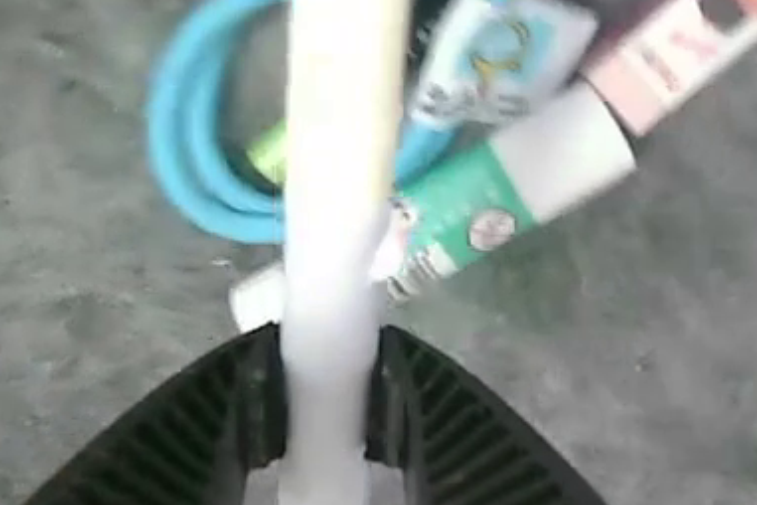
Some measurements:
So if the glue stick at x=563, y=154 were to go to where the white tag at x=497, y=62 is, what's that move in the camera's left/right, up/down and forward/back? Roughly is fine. Left by 1 cm, up by 2 cm, forward by 1 cm
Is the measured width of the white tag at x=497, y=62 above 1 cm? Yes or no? Yes
